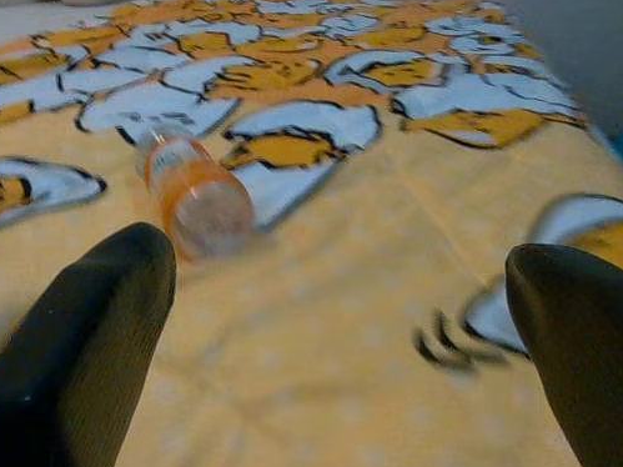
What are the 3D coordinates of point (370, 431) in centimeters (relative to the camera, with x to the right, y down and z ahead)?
(2.6, 8.7, 22.9)

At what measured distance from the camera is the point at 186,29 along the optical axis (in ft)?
2.994

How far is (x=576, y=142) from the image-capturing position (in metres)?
0.456

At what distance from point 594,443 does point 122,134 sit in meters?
0.473

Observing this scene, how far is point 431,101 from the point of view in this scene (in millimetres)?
536

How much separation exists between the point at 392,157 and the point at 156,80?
36.8 cm

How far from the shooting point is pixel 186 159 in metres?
0.339

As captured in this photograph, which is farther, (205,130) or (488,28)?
(488,28)

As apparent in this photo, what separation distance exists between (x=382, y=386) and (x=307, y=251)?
105 mm

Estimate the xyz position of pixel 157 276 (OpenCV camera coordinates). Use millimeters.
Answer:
(-28, 8, 94)

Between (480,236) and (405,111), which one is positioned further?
(405,111)

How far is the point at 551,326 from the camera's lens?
0.297 feet

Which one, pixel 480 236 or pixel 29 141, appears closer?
pixel 480 236

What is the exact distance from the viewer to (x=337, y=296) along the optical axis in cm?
29.1

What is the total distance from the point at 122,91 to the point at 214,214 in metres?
0.375

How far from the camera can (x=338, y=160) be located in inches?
16.63

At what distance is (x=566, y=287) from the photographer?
0.279 feet
